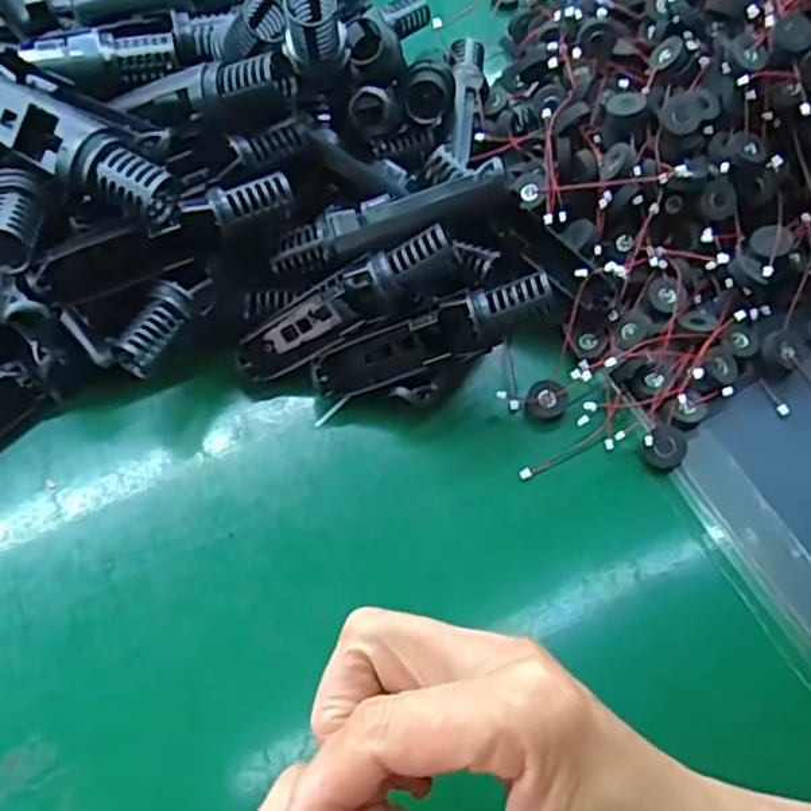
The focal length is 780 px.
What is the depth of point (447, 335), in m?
0.36
